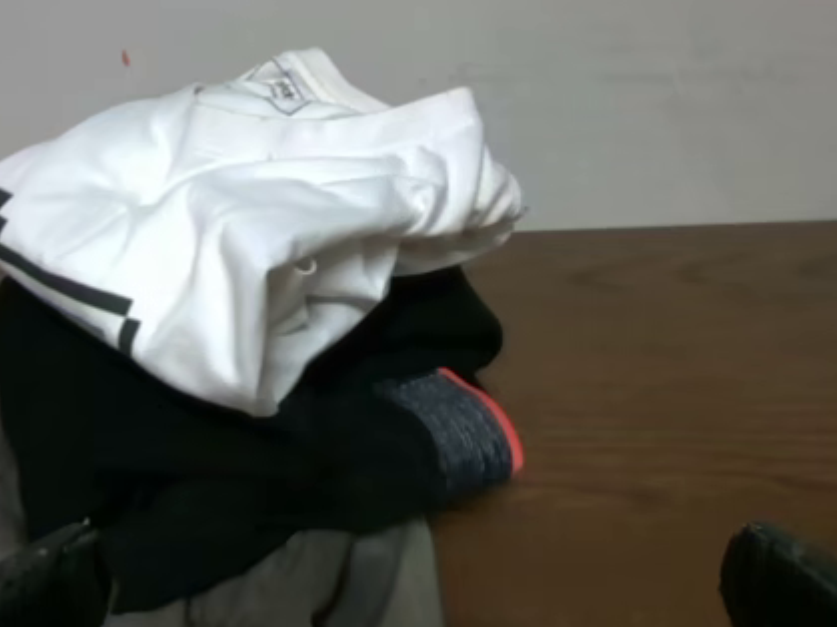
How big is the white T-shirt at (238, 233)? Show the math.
Real span ~ 18.2 cm
Edge pixels: (75, 319), (474, 110)
Apparent span = sqrt((474 - 75)**2 + (319 - 110)**2) = 450 px
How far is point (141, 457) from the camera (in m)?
0.23
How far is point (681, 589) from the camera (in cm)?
28.8
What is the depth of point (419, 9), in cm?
52.4
